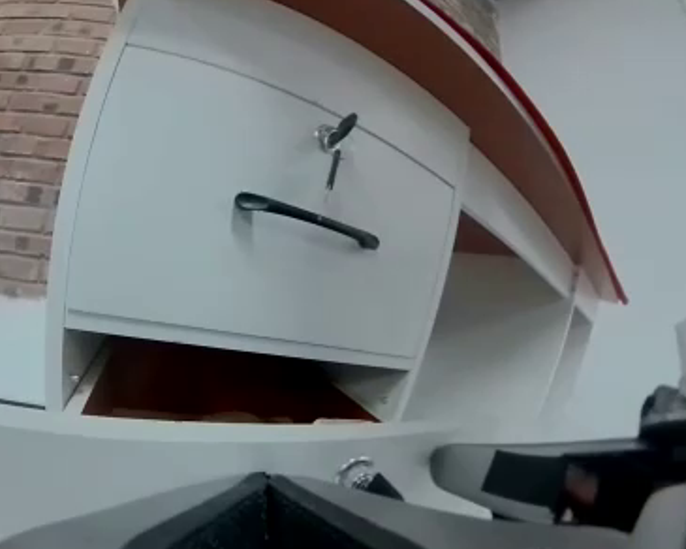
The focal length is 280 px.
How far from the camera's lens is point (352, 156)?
22.3cm

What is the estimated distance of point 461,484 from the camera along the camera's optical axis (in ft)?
0.381

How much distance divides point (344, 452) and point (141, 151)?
0.200 metres

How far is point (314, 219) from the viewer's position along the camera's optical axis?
186mm

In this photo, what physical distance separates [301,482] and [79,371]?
0.638 feet

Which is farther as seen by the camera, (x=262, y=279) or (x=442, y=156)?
(x=442, y=156)

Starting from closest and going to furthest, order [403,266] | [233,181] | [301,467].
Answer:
[301,467] < [233,181] < [403,266]

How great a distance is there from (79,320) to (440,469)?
227mm

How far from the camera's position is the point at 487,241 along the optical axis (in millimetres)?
662

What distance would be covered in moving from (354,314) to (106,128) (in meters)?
0.218

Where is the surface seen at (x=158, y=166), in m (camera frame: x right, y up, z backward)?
(-0.104, 0.070, -0.145)

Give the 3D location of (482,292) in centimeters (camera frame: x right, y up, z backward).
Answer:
(37.9, -3.8, -78.1)

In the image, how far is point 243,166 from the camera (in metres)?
0.176

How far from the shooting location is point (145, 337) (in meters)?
0.144

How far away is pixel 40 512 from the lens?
46 mm

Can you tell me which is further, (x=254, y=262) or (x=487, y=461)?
(x=254, y=262)

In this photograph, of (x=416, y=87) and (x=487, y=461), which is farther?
(x=416, y=87)

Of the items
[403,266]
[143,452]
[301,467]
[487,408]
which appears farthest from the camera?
[487,408]

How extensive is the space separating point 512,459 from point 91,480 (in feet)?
0.573

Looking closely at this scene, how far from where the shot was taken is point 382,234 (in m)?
0.245

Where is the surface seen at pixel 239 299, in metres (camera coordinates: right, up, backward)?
(-0.068, -0.016, -0.179)

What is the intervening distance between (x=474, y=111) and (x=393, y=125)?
0.346 ft

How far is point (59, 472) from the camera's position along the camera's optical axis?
0.178 ft
